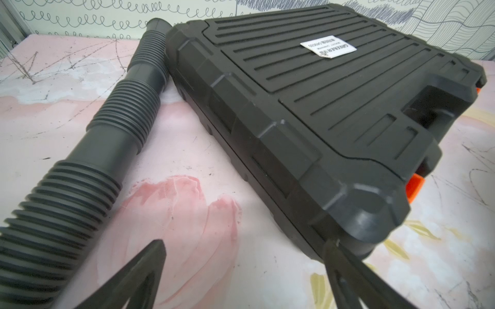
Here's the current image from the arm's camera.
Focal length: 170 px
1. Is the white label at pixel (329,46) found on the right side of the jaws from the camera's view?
Yes.
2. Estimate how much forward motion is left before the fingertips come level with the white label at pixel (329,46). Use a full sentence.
The axial distance from the jaws to the white label at pixel (329,46) is 7in.
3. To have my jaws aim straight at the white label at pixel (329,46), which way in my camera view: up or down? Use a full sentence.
In my own camera frame, to point at the white label at pixel (329,46) I have to go up.
